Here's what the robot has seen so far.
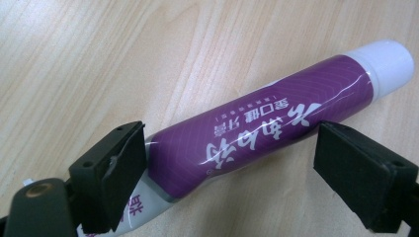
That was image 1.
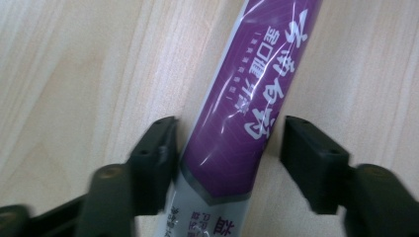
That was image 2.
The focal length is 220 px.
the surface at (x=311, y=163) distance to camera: 7.2 centimetres
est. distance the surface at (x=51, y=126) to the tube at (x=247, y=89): 10.5 centimetres
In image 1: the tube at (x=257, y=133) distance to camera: 8.7 centimetres
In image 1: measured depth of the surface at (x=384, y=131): 11.9 centimetres
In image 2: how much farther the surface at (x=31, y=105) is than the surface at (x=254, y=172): 3.3 centimetres
